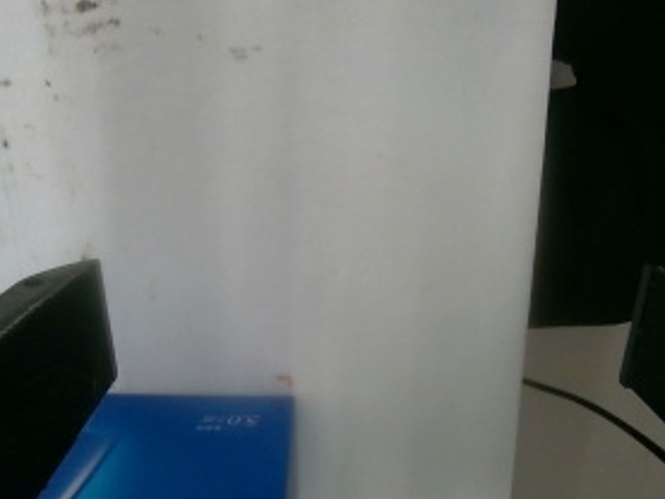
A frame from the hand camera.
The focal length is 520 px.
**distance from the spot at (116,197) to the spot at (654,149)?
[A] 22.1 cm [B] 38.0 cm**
B

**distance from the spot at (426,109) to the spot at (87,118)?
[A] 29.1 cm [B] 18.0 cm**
B

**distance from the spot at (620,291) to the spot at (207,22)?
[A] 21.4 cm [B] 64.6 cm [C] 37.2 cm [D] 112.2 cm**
C

